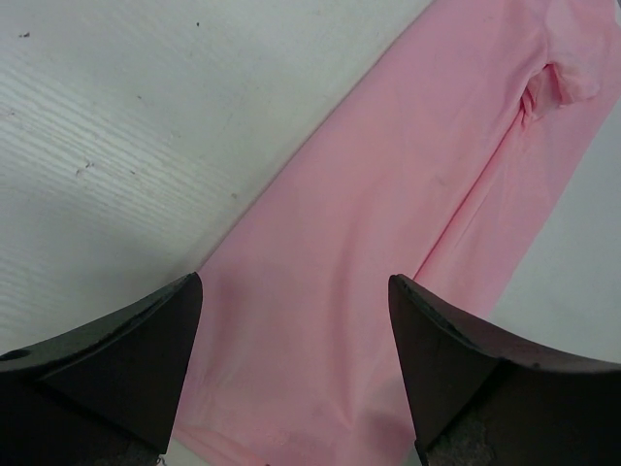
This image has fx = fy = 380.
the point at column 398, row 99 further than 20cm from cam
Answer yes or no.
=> yes
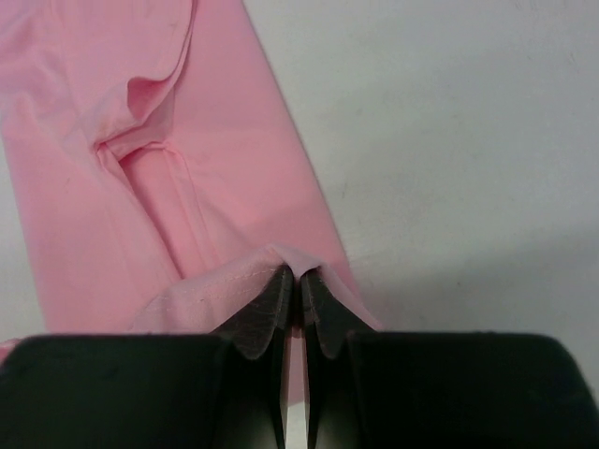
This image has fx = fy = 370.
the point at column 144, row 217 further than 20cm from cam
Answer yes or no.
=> yes
